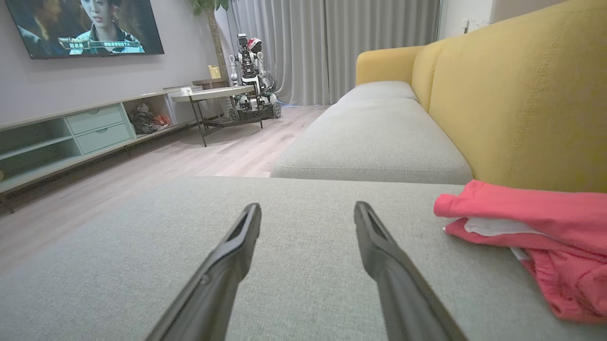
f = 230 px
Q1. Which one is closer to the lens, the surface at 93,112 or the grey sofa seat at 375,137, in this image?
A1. The grey sofa seat at 375,137 is the nearer one.

